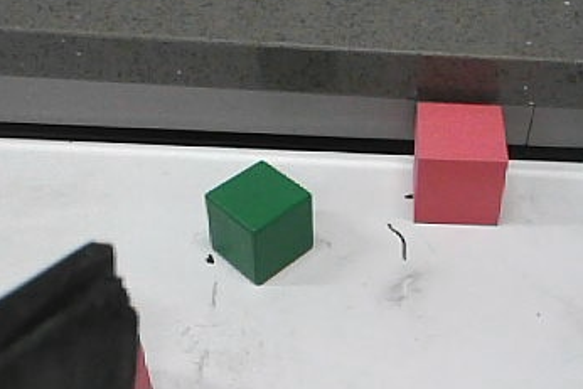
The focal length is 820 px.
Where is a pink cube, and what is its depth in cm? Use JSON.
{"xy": [462, 159], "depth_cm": 53.2}
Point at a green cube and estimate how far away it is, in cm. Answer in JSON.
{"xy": [256, 213], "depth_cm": 50.3}
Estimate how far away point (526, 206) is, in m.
0.588
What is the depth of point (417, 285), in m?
0.527
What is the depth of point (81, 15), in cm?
58.1
